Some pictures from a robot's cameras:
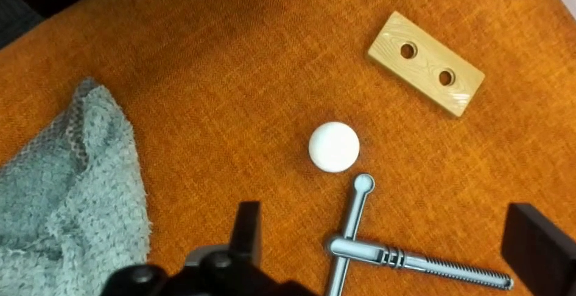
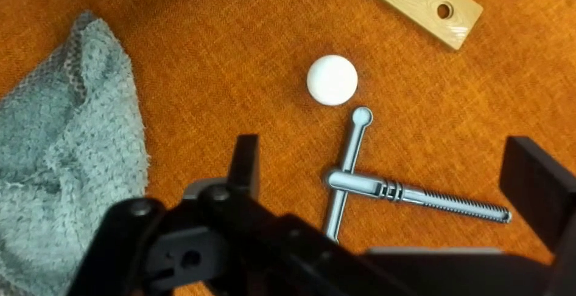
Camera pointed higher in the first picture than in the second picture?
yes
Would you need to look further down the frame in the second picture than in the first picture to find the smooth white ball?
no
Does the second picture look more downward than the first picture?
yes
